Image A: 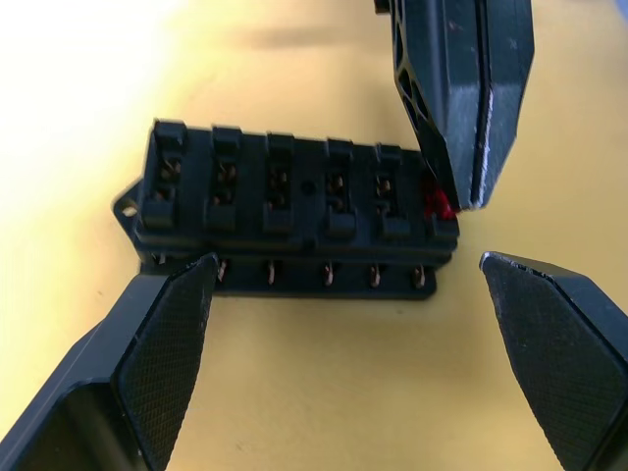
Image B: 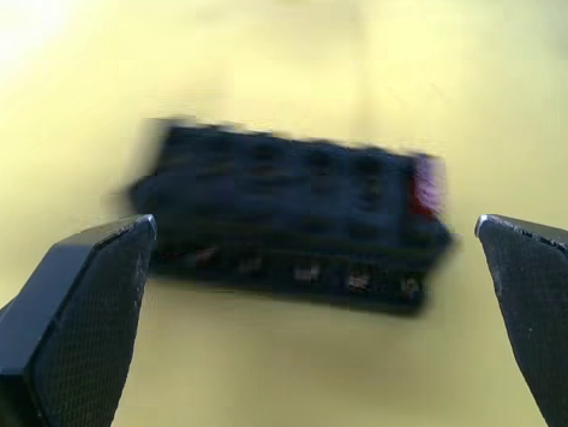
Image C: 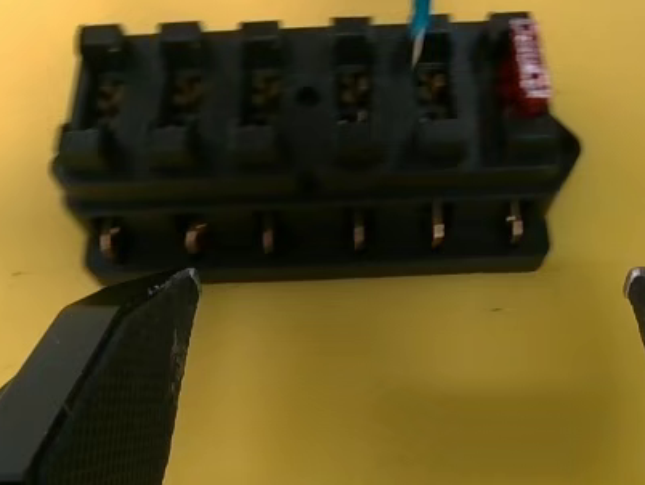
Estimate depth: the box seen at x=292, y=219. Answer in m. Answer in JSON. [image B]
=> {"estimate_m": 0.139}
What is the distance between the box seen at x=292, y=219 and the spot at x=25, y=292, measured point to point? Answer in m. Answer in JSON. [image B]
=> {"estimate_m": 0.084}
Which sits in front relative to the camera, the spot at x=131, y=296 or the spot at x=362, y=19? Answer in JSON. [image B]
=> {"estimate": "spot at x=131, y=296"}
